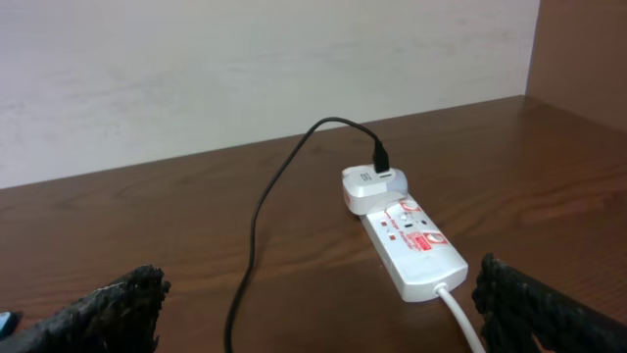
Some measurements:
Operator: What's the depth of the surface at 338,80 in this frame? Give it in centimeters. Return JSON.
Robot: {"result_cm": 58.9}
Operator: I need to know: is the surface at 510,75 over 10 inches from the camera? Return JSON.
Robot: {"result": true}
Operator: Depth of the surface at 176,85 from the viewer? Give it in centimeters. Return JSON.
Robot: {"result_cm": 54.1}
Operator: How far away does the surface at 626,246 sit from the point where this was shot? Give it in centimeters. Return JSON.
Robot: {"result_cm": 29.9}
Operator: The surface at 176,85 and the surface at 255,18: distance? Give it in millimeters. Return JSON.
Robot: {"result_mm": 174}
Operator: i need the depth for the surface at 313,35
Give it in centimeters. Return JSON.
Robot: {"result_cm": 54.6}
